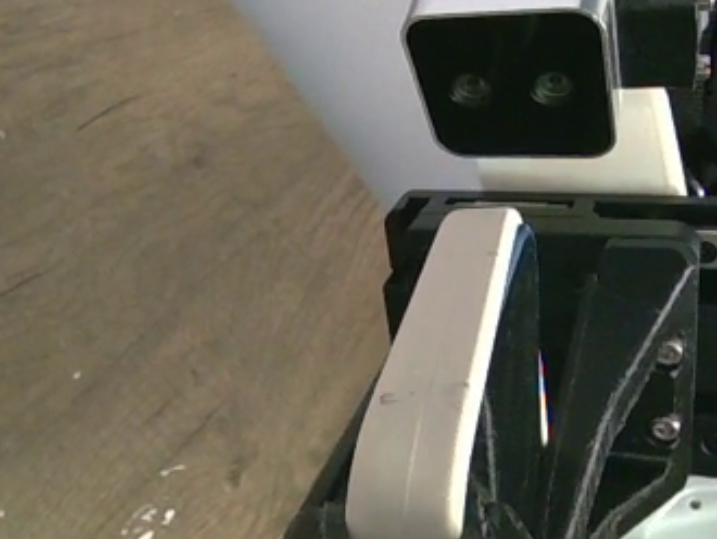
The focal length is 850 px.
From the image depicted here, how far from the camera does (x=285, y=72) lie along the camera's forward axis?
29.60 inches

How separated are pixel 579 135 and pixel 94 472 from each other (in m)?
0.31

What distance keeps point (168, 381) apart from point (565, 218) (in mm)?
317

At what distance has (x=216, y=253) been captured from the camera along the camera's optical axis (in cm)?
54.3

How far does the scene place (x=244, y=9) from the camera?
738mm

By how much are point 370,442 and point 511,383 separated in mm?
46

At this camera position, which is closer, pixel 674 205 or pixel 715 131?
pixel 674 205

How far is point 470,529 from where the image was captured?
0.08 meters

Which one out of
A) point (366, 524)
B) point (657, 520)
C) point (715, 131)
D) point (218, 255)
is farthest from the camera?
point (218, 255)

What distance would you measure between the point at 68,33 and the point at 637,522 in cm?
46.6

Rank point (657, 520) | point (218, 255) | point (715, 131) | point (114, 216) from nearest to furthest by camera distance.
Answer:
point (715, 131), point (657, 520), point (114, 216), point (218, 255)

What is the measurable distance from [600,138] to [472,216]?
0.212 feet

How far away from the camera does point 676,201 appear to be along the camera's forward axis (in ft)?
0.67

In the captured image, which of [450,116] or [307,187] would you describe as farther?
[307,187]

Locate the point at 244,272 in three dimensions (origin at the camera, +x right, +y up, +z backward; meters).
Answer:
(-0.073, -0.002, -0.554)

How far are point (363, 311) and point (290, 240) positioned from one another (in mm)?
80

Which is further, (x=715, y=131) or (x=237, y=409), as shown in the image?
(x=237, y=409)

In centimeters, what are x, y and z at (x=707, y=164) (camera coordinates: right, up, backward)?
(10.8, 3.3, -25.7)

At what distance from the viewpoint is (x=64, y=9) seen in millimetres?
536

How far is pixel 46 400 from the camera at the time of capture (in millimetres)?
409

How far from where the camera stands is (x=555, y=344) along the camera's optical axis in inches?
7.77

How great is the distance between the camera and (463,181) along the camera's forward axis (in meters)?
0.74

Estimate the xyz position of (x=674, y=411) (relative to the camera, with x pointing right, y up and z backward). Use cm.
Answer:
(7.1, -3.2, -18.9)
